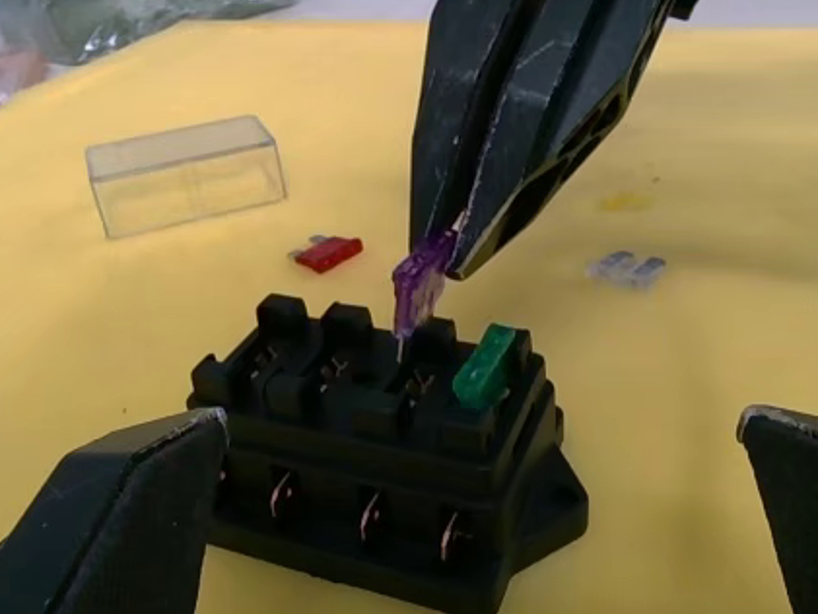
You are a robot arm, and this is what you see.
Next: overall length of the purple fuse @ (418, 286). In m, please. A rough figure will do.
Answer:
Probably 0.02 m.
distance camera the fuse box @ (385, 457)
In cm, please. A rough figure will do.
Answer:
13 cm, roughly.
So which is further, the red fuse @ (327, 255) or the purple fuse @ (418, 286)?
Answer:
That would be the red fuse.
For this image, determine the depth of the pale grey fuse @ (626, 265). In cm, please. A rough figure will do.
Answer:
Maybe 22 cm.
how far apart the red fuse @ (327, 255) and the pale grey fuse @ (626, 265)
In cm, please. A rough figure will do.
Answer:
Roughly 9 cm.
